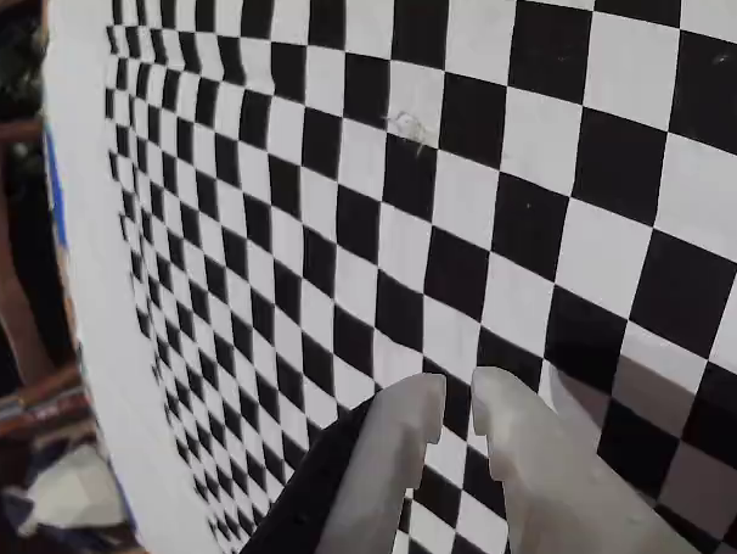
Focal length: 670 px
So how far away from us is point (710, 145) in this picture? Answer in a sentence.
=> I'd estimate 106 mm.
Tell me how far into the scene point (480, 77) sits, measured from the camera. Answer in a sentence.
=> I'd estimate 146 mm.
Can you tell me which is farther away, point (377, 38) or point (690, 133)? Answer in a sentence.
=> I'd go with point (377, 38).
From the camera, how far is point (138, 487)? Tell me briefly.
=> Depth: 608 mm.
